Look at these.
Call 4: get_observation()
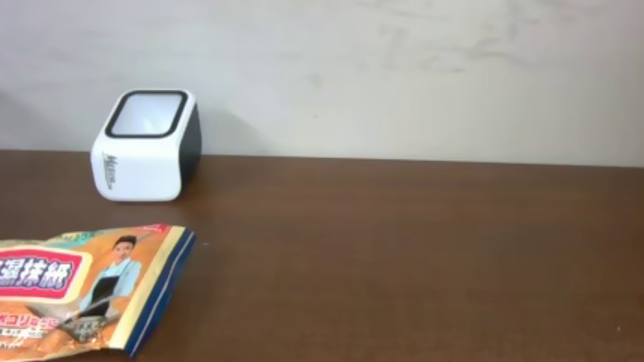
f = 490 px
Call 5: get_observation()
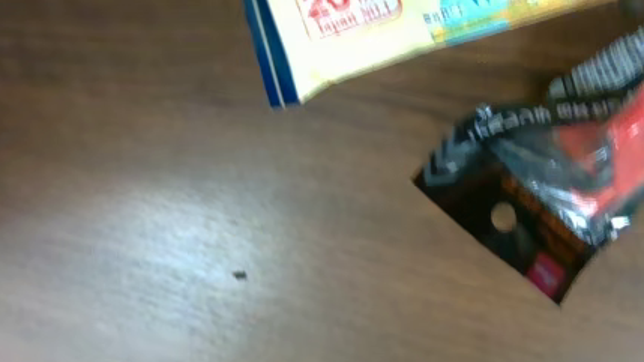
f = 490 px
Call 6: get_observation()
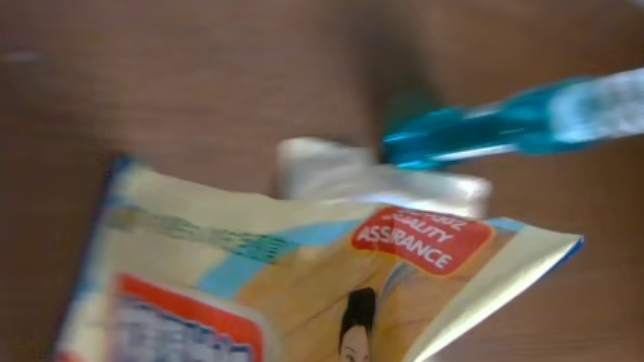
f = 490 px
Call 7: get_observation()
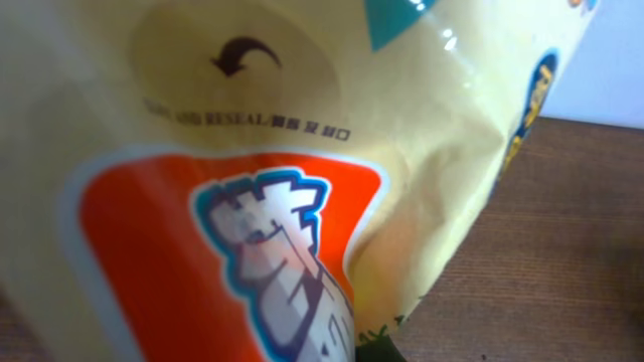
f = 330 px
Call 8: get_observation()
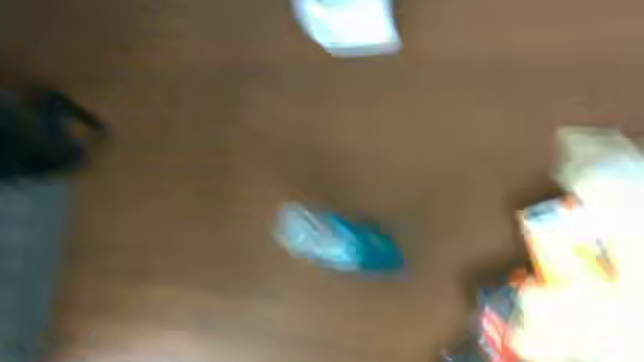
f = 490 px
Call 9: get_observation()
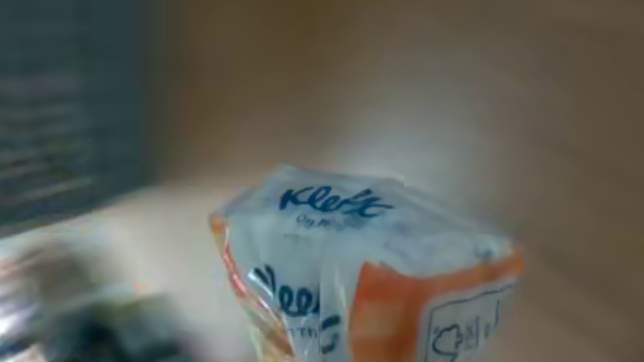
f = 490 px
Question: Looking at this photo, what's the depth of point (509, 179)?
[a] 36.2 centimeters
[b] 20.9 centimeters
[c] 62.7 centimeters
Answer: b

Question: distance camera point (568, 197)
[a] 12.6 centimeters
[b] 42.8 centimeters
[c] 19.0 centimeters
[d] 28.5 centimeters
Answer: c

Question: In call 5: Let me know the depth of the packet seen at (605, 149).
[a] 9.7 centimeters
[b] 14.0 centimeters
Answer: b

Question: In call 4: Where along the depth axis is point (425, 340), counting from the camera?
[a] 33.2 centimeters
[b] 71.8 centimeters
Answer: a

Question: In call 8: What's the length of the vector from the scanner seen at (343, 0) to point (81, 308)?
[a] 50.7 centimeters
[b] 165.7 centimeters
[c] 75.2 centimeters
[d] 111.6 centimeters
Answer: a

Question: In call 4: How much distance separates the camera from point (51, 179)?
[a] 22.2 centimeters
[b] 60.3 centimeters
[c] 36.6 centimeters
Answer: b

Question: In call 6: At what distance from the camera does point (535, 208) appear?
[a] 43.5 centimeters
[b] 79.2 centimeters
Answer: a

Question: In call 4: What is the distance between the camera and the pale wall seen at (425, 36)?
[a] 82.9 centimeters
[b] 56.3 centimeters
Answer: b

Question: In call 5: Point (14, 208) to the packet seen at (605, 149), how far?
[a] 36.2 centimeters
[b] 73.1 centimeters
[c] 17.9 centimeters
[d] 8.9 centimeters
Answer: a

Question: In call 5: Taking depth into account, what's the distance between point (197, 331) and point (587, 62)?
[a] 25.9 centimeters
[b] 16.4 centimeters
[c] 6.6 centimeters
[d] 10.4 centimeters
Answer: a

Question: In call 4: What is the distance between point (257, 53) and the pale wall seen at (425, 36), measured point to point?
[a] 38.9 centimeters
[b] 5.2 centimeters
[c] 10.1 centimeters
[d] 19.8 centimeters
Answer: d

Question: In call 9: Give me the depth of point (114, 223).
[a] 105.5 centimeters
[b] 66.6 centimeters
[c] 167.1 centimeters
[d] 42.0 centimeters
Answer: b

